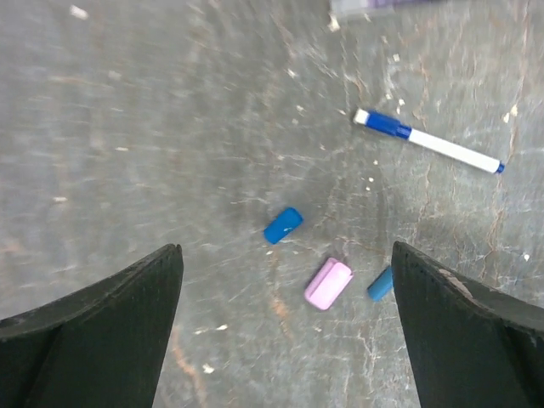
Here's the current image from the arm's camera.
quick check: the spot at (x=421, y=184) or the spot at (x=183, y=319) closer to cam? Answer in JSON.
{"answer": "spot at (x=421, y=184)"}

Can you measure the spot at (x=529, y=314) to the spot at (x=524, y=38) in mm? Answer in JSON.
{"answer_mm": 243}

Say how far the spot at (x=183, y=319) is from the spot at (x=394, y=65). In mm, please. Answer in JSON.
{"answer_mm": 277}

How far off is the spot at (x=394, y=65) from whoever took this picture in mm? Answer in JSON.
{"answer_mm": 260}

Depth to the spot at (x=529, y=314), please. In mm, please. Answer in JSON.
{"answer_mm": 76}

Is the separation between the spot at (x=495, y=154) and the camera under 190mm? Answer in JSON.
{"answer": false}

